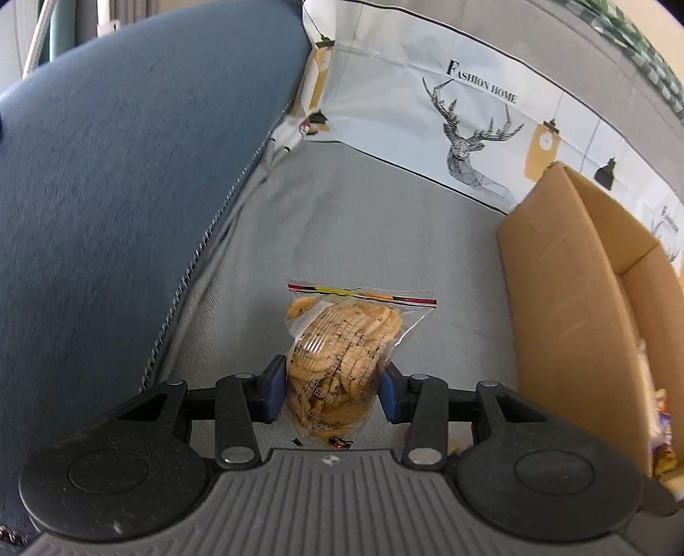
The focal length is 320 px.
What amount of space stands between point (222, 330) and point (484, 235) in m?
0.316

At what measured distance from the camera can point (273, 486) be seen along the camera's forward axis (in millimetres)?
51

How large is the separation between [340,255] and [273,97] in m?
0.174

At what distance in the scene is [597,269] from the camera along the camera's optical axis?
0.192 meters

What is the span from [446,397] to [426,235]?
0.267 metres

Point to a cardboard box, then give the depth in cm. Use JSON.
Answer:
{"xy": [569, 308], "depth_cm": 21.9}

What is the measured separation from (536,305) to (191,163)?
31.2 cm

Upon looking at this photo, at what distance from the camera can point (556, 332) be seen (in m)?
0.228

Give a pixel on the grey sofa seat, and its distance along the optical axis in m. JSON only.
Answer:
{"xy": [364, 223], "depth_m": 0.317}

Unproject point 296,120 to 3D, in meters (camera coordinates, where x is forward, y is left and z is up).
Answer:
(0.380, 0.049, 0.218)

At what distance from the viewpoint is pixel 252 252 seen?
267 millimetres

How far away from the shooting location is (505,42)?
1.138 ft

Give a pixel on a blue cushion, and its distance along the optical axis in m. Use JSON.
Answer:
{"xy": [120, 180], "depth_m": 0.110}

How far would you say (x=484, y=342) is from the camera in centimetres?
27.5

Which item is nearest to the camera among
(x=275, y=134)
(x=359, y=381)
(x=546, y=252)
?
(x=359, y=381)

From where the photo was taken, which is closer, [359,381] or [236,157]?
[359,381]

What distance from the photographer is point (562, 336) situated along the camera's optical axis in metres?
0.219

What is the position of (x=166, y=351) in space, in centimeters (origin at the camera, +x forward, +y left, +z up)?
(18.9, 11.2, -4.4)

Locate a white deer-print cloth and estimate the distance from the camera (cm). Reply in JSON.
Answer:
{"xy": [470, 124], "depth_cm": 43.4}

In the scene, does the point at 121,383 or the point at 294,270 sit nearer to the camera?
the point at 121,383

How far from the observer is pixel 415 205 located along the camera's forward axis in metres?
0.353
